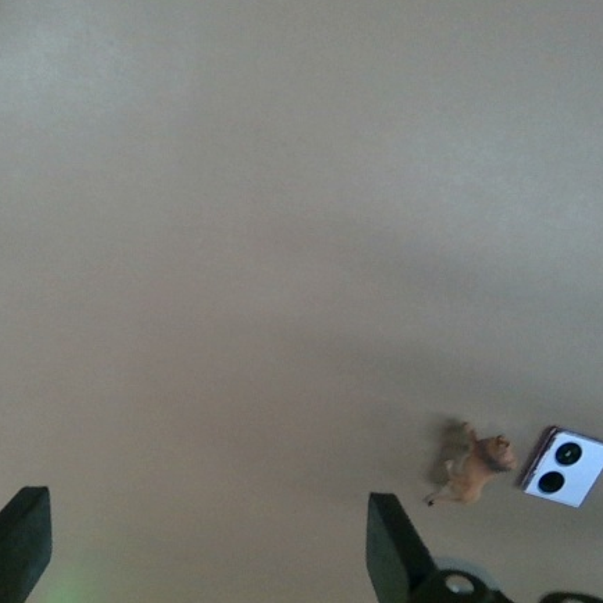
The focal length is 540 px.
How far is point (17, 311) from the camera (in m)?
0.552
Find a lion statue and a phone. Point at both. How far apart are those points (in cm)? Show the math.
Lion statue: at (471, 464), depth ≈ 57.8 cm
Phone: at (562, 468), depth ≈ 61.6 cm
Gap in the image plane ≈ 12.2 cm
Depth gap = 61.6 - 57.8 = 3.8 cm
Distance = √(gap in the image plane² + depth gap²) = √(12.2² + 3.8²) = 12.8 cm
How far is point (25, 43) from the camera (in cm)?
47.7
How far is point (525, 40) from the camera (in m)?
0.493
